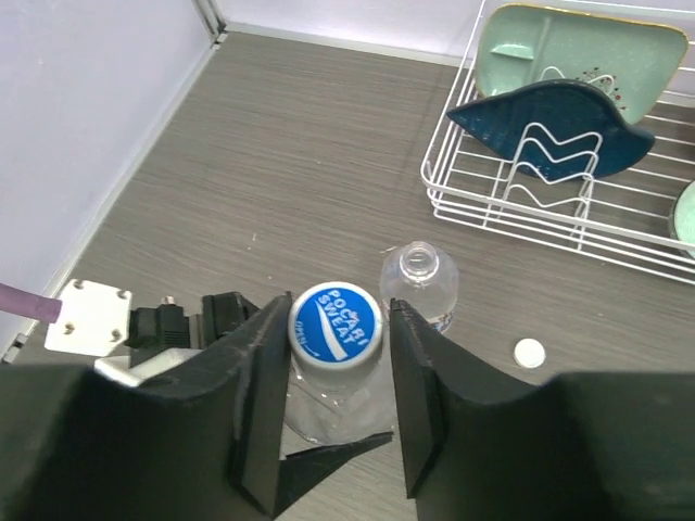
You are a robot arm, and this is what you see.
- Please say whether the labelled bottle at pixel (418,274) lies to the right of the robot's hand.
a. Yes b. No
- a
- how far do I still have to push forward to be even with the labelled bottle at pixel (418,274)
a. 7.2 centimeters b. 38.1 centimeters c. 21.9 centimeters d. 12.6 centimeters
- d
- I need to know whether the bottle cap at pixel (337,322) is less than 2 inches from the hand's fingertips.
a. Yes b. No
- a
